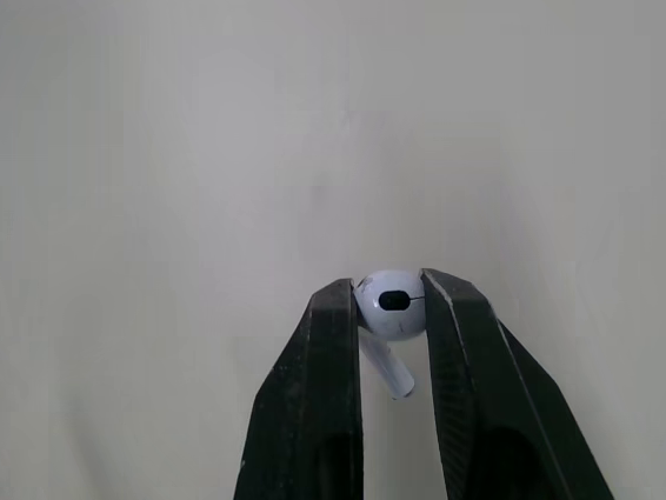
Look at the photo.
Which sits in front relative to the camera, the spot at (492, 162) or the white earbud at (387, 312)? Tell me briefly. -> The closer one is the white earbud at (387, 312).
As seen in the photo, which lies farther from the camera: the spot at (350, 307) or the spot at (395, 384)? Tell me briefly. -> The spot at (395, 384), by depth.
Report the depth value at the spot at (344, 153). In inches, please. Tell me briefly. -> The spot at (344, 153) sits about 5.6 in away.
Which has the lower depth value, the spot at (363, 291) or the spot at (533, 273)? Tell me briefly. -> It looks like the spot at (363, 291) is nearer.
